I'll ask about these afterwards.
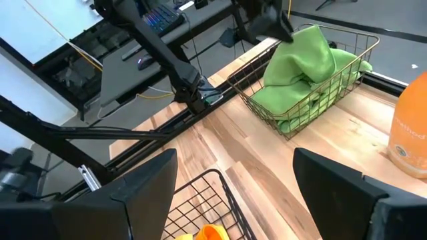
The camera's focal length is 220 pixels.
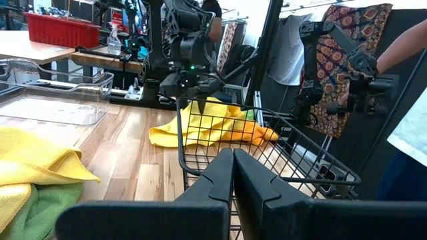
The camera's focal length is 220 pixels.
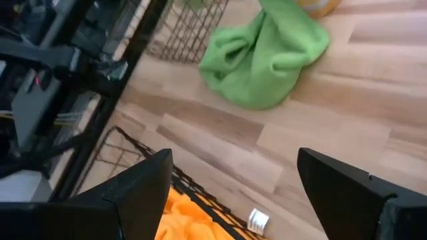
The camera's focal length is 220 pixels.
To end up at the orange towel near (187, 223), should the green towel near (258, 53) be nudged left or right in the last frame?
Left
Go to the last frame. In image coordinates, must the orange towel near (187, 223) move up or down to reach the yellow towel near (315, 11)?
Up
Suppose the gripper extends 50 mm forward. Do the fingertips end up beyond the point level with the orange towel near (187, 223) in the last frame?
No
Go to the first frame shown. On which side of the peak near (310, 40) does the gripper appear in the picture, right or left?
Left
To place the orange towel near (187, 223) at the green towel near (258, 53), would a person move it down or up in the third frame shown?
Up
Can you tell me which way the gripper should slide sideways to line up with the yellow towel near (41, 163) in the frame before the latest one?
Left
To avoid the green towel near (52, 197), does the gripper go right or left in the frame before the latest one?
Right
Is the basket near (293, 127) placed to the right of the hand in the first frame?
Yes
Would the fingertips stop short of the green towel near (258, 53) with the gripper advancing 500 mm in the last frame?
No
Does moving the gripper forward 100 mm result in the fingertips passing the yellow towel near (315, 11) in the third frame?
No
